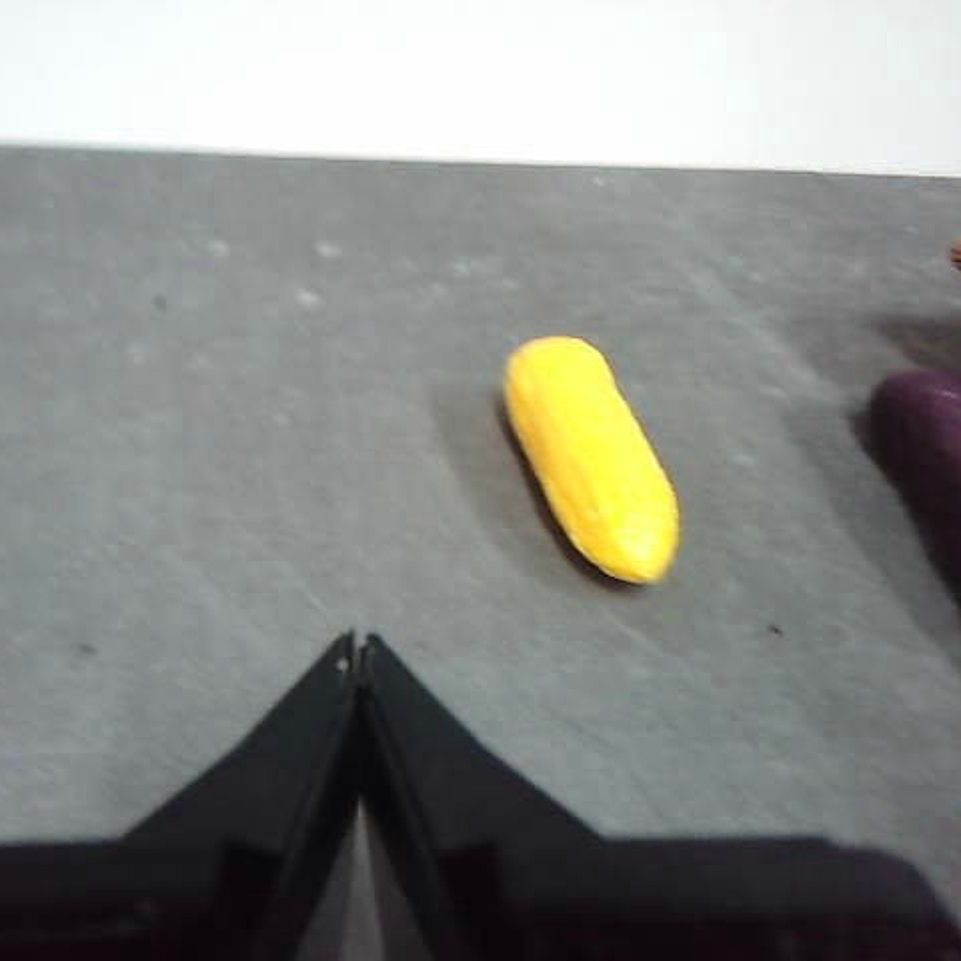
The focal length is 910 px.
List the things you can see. Yellow elongated object, dark purple object, brownish object at the edge, black gripper, grey surface
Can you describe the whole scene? A grey, slightly marked surface fills most of the view, with a plain white area beyond it at the top. A yellow, rounded, elongated object lies on the surface, and a dark purple object and a bit of something brownish are cut off at the right edge. The black jaws of a gripper reach in from the bottom.
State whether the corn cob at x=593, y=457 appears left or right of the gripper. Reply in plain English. Relative to my fingers, the corn cob at x=593, y=457 is on my right.
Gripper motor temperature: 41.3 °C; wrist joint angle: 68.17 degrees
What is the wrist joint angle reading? 68.17 degrees
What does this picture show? A black gripper points toward a yellow, elongated object on a grey surface, with a dark purple object partly visible at the right edge.
